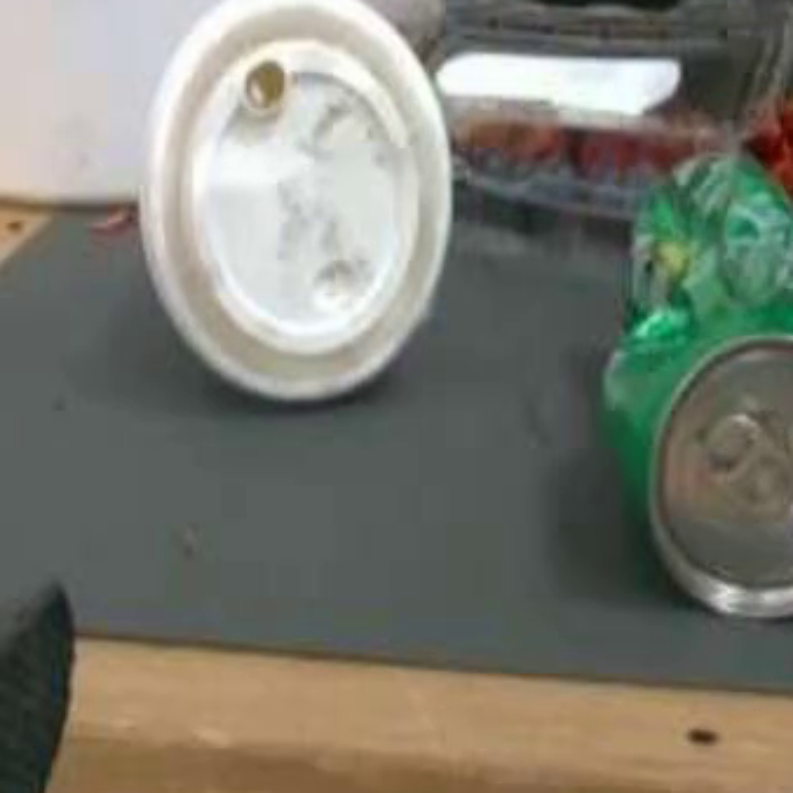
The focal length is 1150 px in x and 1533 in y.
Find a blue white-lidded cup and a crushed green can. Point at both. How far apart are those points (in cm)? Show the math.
Blue white-lidded cup: at (296, 186), depth ≈ 32.5 cm
Crushed green can: at (737, 407), depth ≈ 25.5 cm
Offset across the image ≈ 11.9 cm
Depth offset = 32.5 - 25.5 = 7.0 cm
Distance = √(offset across the image² + depth offset²) = √(11.9² + 7.0²) = 13.8 cm
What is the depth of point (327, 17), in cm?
32.7
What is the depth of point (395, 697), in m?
0.241
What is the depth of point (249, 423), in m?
0.340
